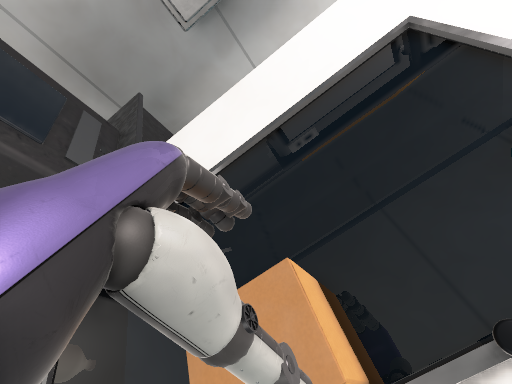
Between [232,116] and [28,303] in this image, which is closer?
[28,303]

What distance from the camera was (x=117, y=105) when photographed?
2.45 metres

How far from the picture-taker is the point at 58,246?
8.6 centimetres

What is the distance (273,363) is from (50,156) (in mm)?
1184

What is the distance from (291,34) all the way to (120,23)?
1445mm

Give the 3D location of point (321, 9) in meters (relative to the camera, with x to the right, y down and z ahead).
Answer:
(0.592, -1.649, 2.430)

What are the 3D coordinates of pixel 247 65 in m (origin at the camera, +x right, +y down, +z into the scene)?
(-0.081, -1.201, 2.555)

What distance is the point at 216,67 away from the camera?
2.48 m

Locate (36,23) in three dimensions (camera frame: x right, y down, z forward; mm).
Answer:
(-1580, -1213, 1937)

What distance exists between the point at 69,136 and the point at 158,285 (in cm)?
134.7

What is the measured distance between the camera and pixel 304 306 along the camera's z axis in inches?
14.28

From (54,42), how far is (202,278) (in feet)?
8.83

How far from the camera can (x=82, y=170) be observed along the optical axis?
120 mm

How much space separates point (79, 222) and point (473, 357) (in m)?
0.44

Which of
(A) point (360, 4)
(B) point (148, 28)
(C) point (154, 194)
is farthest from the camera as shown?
(B) point (148, 28)

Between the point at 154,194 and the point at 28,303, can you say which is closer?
the point at 28,303

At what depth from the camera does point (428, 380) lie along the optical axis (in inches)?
13.10

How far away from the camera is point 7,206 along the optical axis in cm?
8.6

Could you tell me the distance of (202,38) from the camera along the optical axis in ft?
7.55

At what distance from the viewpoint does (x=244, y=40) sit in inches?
94.81

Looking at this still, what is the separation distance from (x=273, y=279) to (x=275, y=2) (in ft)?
8.43

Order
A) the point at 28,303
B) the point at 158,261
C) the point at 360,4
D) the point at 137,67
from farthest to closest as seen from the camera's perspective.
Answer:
the point at 137,67, the point at 360,4, the point at 158,261, the point at 28,303
